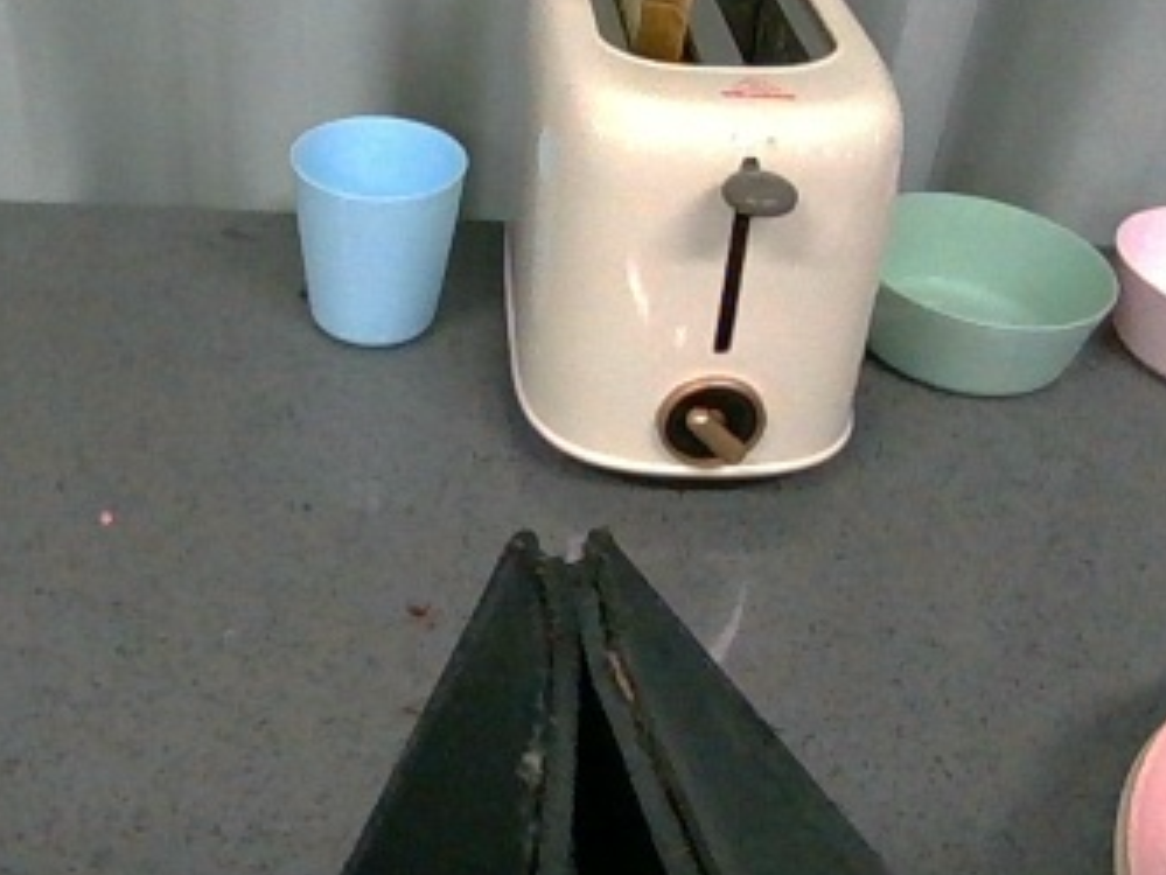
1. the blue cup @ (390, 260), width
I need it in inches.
Somewhere near 2.6 inches.
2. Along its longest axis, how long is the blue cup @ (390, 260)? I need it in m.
It's 0.103 metres long.
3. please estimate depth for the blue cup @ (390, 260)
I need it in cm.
59.8 centimetres, roughly.
